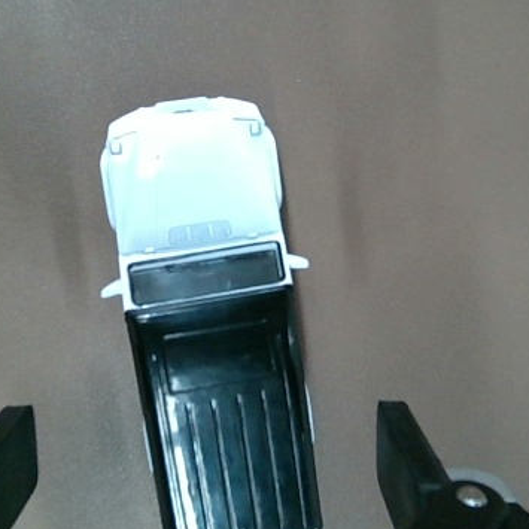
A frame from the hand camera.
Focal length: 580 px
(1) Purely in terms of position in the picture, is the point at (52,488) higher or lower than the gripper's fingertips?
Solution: lower
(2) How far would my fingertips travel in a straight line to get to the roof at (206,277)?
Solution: 4.2 centimeters
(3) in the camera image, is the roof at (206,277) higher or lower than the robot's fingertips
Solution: higher
